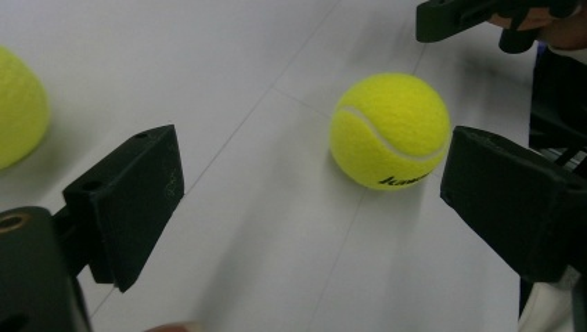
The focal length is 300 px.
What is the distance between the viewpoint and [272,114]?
210mm

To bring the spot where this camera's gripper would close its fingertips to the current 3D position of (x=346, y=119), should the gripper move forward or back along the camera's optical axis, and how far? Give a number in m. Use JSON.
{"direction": "forward", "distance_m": 0.053}

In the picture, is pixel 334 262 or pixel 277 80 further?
pixel 277 80

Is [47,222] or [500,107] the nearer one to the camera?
[47,222]

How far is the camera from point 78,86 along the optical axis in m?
0.19

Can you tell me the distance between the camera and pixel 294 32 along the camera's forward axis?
0.26 metres

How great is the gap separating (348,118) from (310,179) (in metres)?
0.05

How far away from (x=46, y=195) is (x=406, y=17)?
1.083 ft

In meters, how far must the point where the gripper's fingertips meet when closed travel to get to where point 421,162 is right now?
0.07

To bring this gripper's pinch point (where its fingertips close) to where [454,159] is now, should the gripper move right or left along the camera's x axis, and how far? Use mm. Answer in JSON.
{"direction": "right", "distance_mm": 45}

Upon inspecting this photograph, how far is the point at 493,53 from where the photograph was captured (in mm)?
304

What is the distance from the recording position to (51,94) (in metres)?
0.18

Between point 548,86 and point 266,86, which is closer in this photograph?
point 266,86

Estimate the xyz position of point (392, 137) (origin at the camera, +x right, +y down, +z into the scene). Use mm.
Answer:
(49, -14, 148)

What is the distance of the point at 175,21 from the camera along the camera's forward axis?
0.23 meters

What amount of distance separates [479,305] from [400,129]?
0.12m

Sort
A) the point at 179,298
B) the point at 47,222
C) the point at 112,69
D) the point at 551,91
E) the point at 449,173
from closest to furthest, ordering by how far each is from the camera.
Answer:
the point at 47,222
the point at 449,173
the point at 179,298
the point at 112,69
the point at 551,91

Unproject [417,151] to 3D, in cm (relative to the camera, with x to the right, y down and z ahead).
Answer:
(6.2, -0.7, 14.9)

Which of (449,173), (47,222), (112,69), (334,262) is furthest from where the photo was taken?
(112,69)

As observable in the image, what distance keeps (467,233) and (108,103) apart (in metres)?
0.24

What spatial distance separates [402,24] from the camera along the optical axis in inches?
11.63

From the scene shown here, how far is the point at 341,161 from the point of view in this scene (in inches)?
6.84

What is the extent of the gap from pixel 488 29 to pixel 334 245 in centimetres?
31.1

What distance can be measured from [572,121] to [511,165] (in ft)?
0.85

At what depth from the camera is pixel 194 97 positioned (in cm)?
20.3

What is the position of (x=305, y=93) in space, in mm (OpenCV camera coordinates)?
(9, -55, 226)

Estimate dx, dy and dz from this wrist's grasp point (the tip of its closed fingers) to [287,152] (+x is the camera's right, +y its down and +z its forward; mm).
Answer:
(-9, -4, 89)
